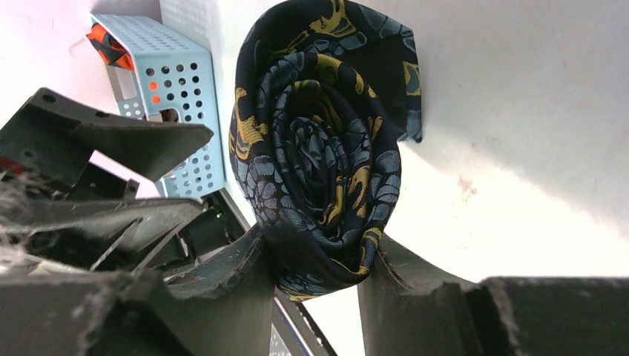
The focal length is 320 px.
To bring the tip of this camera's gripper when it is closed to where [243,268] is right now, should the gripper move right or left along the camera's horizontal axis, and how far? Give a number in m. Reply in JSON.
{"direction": "left", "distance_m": 0.018}

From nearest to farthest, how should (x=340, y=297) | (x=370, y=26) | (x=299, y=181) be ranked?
(x=299, y=181) → (x=370, y=26) → (x=340, y=297)

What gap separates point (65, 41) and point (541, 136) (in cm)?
63.3

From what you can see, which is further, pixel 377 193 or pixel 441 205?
pixel 441 205

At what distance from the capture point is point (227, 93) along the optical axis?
0.360 metres

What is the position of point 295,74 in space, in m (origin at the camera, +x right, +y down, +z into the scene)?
(-0.007, -0.036, 0.110)

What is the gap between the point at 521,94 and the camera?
0.408 ft

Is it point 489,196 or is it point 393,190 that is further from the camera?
point 489,196

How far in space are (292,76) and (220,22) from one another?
0.850 feet

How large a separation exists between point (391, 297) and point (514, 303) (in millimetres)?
36

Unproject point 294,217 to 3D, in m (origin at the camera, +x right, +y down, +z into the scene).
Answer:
(-0.007, 0.011, 0.092)

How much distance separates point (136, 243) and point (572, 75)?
9.53 inches

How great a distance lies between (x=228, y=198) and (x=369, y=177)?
1.305ft

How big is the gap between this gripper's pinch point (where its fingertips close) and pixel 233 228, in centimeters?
36.1

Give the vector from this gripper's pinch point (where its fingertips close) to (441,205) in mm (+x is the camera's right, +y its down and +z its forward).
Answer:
(68, -4, 23)

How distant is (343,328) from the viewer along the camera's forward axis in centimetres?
31.2

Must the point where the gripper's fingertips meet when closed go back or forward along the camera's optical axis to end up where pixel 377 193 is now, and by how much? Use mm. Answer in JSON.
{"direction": "back", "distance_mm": 39}

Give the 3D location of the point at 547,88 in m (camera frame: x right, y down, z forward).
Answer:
(0.085, -0.033, 0.117)

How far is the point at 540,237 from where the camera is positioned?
135mm

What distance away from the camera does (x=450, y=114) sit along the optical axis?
152 millimetres

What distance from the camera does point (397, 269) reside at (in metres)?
0.079

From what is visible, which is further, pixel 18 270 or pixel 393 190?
pixel 18 270

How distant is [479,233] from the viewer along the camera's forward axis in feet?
0.521

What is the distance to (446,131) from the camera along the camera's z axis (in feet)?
0.513

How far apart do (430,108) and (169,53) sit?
0.291m

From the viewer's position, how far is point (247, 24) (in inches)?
10.94

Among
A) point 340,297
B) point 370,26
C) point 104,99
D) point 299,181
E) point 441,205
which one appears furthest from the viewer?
point 104,99
